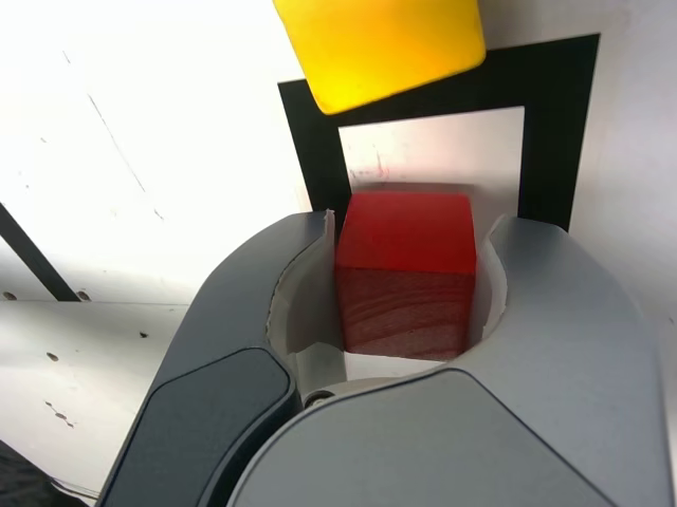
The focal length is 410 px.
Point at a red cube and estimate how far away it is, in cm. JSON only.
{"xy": [405, 254], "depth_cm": 11.7}
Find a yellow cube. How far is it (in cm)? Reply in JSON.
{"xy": [365, 52], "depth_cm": 9.0}
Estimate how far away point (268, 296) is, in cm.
8.6
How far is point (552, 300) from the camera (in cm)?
7.4
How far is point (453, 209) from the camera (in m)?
0.131
